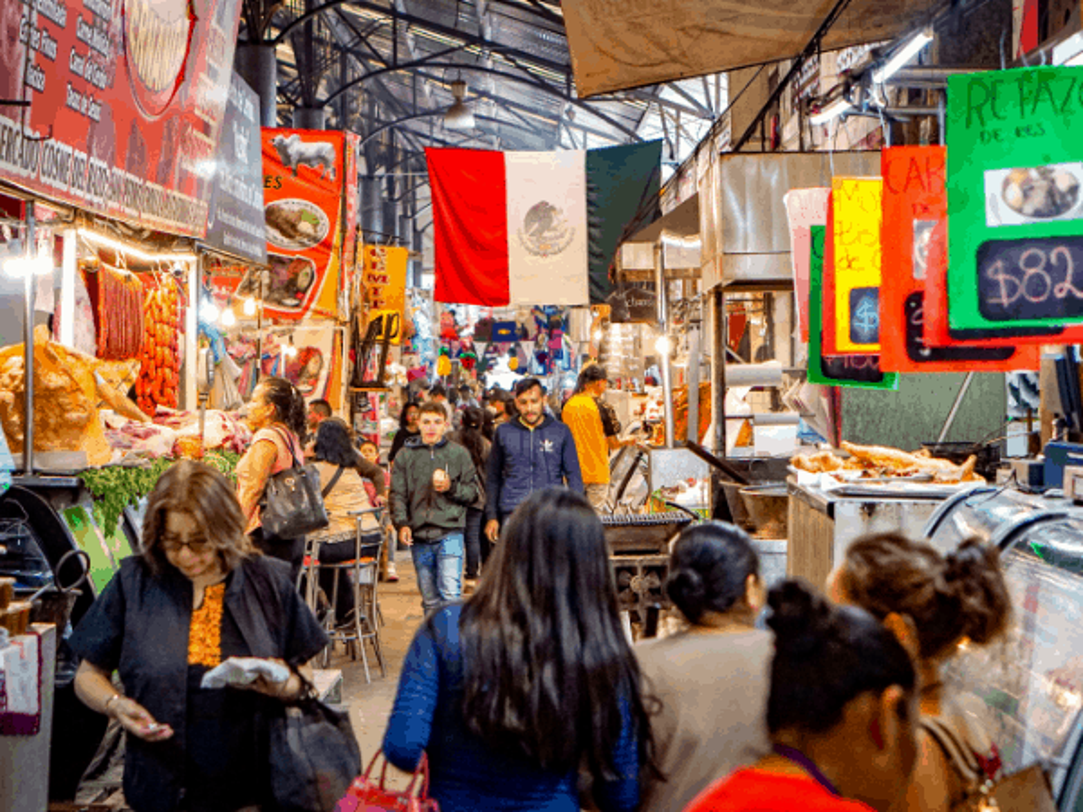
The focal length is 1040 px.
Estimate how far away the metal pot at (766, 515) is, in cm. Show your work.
Endpoints: (764, 485), (764, 539)
True span ~ 33.1 cm
Span in the image = 539 - 485 = 54 px
Depth = focal length * true span / span in the image = 1040 * 33.1 / 54 = 637.5 cm
